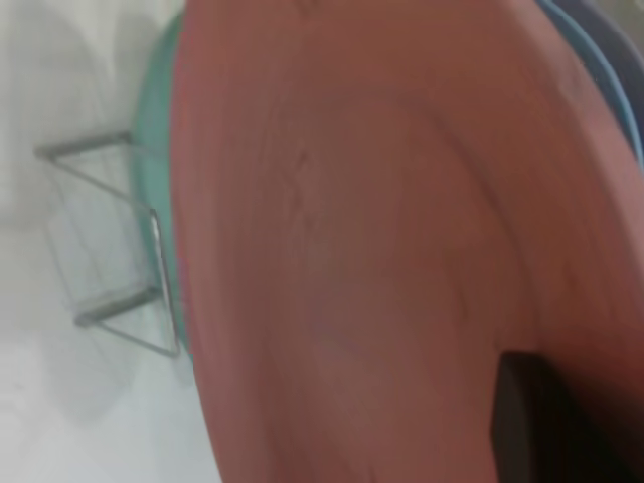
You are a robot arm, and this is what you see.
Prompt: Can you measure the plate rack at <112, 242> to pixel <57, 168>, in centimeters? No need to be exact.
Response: 5 centimeters.

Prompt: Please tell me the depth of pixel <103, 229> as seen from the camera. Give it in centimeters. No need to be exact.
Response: 32 centimeters.

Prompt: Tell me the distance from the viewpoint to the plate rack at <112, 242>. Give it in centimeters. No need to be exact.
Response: 32 centimeters.

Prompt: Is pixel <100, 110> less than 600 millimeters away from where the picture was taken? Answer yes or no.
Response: Yes.

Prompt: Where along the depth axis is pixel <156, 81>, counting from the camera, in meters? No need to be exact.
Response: 0.29 meters.

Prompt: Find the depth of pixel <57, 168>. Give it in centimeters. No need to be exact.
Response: 30 centimeters.

